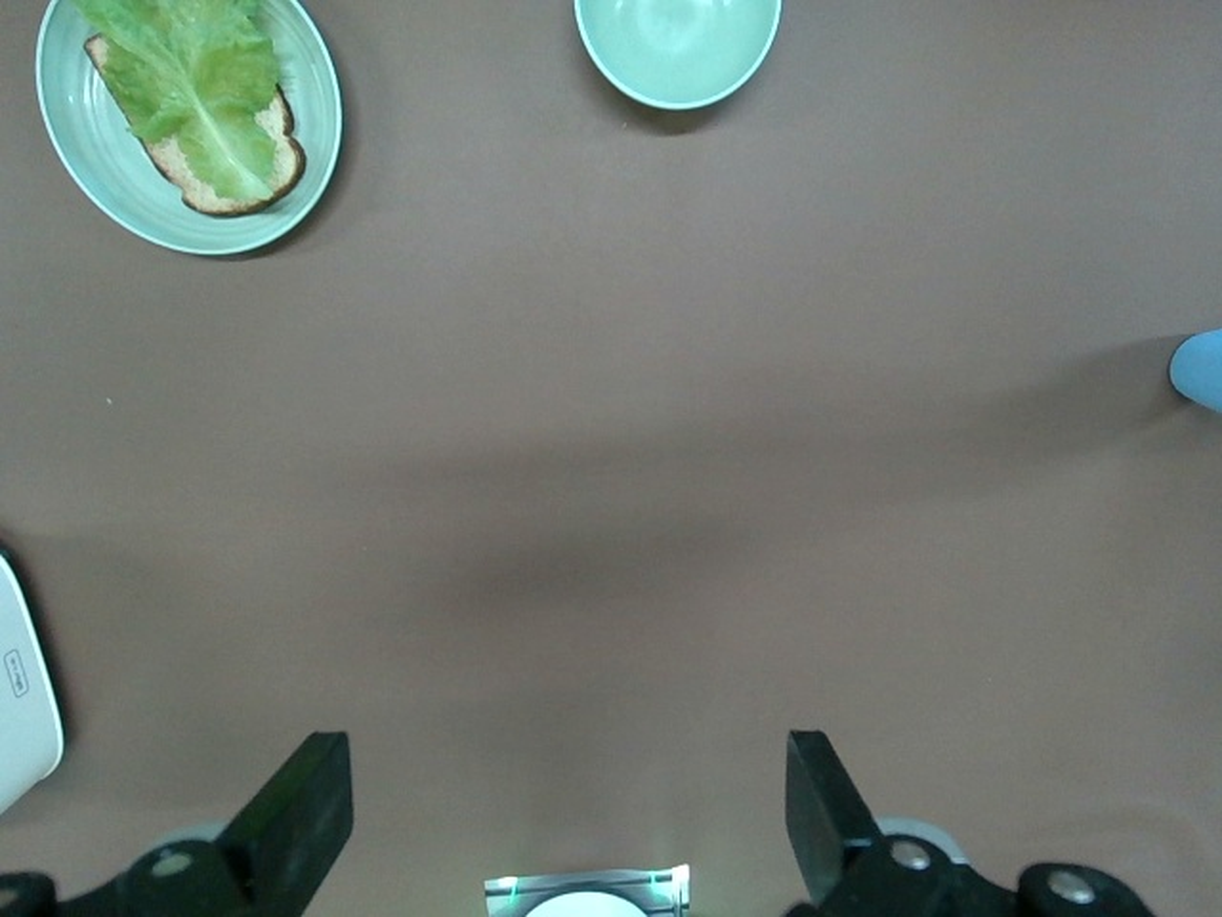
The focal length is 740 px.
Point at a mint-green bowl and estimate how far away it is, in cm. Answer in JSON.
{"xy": [669, 52], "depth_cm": 51.7}
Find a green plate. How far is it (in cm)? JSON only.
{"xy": [100, 151], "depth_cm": 51.3}
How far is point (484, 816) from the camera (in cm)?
68.3
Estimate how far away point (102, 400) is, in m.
0.57
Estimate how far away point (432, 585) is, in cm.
62.2
